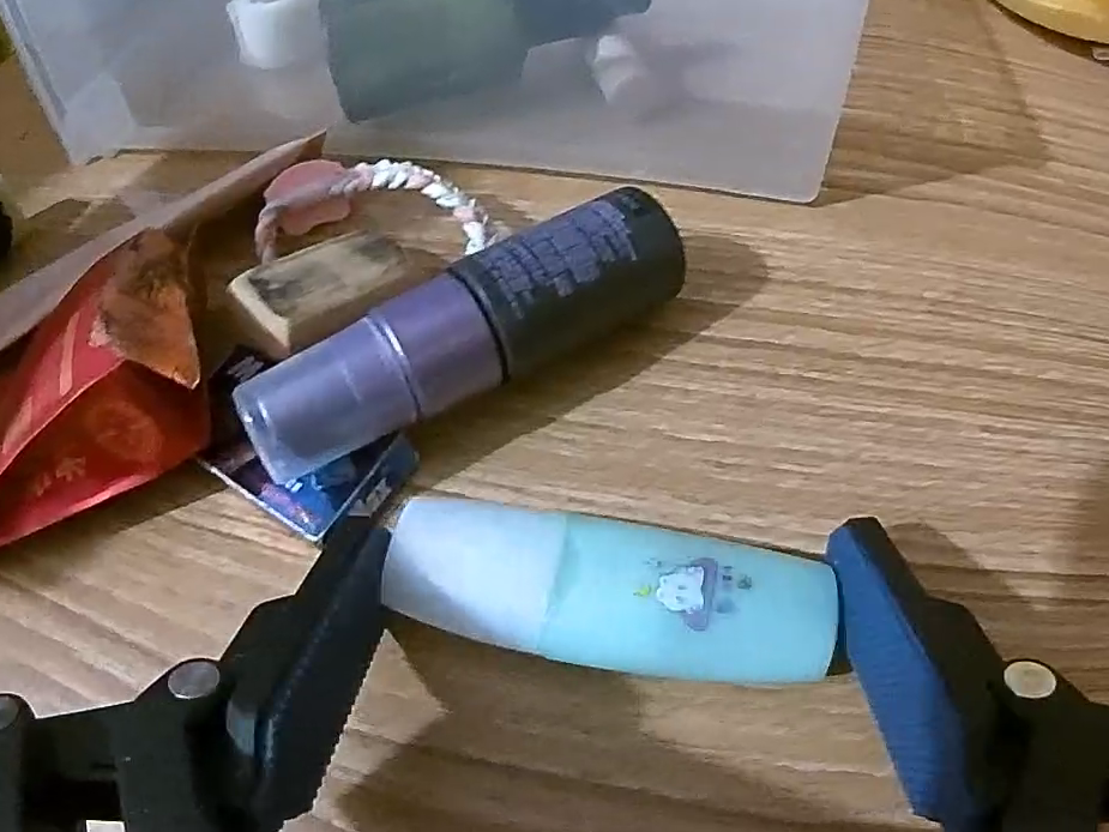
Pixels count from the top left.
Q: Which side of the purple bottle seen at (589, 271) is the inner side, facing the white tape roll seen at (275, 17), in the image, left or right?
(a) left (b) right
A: (a) left
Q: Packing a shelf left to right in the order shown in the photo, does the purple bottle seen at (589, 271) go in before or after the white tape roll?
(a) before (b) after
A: (b) after
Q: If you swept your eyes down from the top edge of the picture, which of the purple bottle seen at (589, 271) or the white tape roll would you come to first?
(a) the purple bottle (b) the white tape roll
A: (b) the white tape roll
